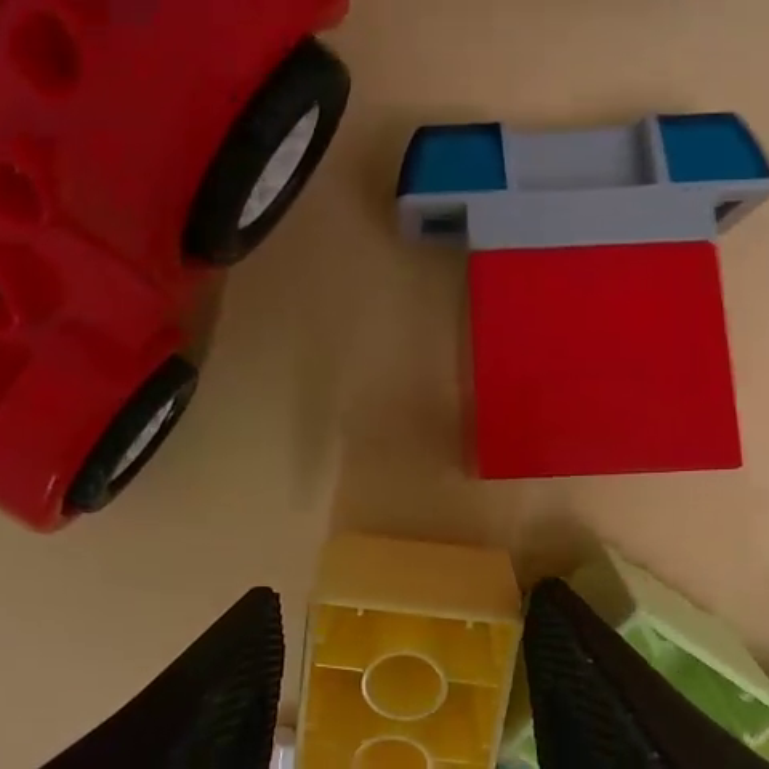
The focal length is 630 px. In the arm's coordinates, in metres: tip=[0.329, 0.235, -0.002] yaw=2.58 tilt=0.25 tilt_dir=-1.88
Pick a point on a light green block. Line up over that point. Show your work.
Light green block: at (688, 649)
Where the gripper would land: (407, 617)
Offset right in the image ≈ 0.042 m
Offset up in the image ≈ -0.003 m
Image right, in the arm's axes = (cos(yaw), sin(yaw)) = (cos(2.58), sin(2.58)) = (-0.846, 0.533)
Image up, in the arm's axes = (-sin(yaw), cos(yaw)) = (-0.533, -0.846)
Move = offset right × image right + offset up × image up = 0.042 × (-0.846, 0.533) + (-0.003) × (-0.533, -0.846) = (-0.034, 0.025) m
Goal = tip + move = (0.329, 0.235) + (-0.034, 0.025) = (0.295, 0.260) m
Distance to move = √((-0.034)² + 0.025²) = 0.042 m
Lined up to begin with (within 0.02 m)? 0.042 ≥ 0.02, so no
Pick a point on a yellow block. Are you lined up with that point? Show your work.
Yellow block: at (407, 688)
Where the gripper would land: (407, 617)
Offset right in the image ≈ 0.000 m
Offset up in the image ≈ -0.013 m
Image right, in the arm's axes = (cos(yaw), sin(yaw)) = (cos(2.58), sin(2.58)) = (-0.846, 0.533)
Image up, in the arm's axes = (-sin(yaw), cos(yaw)) = (-0.533, -0.846)
Move = offset right × image right + offset up × image up = 0.000 × (-0.846, 0.533) + (-0.013) × (-0.533, -0.846) = (0.007, 0.011) m
Goal = tip + move = (0.329, 0.235) + (0.007, 0.011) = (0.336, 0.246) m
Distance to move = √(0.007² + 0.011²) = 0.013 m
Lined up (within 0.02 m)? 0.013 < 0.02, so yes
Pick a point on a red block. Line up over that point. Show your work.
Red block: at (607, 361)
Where the gripper would land: (407, 617)
Offset right in the image ≈ 0.027 m
Offset up in the image ≈ 0.040 m
Image right, in the arm's axes = (cos(yaw), sin(yaw)) = (cos(2.58), sin(2.58)) = (-0.846, 0.533)
Image up, in the arm's axes = (-sin(yaw), cos(yaw)) = (-0.533, -0.846)
Move = offset right × image right + offset up × image up = 0.027 × (-0.846, 0.533) + 0.040 × (-0.533, -0.846) = (-0.044, -0.019) m
Goal = tip + move = (0.329, 0.235) + (-0.044, -0.019) = (0.285, 0.216) m
Distance to move = √((-0.044)² + (-0.019)²) = 0.048 m
Lined up to begin with (within 0.02 m)? 0.048 ≥ 0.02, so no
